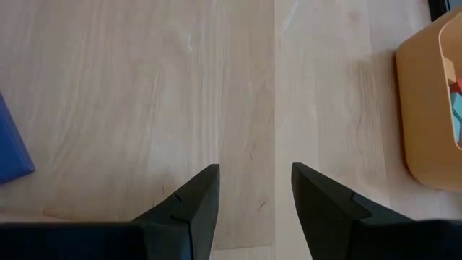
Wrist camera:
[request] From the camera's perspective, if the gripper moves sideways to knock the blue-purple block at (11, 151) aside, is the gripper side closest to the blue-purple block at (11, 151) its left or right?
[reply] Left
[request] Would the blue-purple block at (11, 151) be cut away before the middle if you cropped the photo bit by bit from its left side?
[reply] Yes
